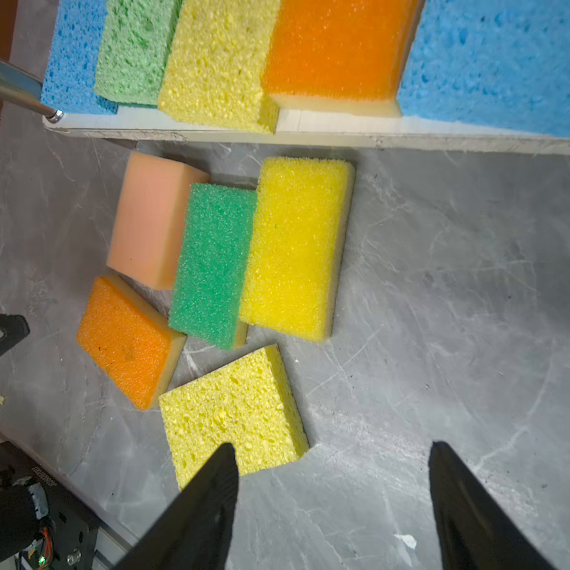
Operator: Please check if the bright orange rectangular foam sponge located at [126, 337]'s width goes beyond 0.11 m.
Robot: no
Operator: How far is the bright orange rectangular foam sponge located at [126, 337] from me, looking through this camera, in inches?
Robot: Its depth is about 11.4 in.
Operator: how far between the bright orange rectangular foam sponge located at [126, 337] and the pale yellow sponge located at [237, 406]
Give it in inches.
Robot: Around 5.2 in.
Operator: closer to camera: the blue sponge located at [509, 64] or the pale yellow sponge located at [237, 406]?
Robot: I'd say the blue sponge.
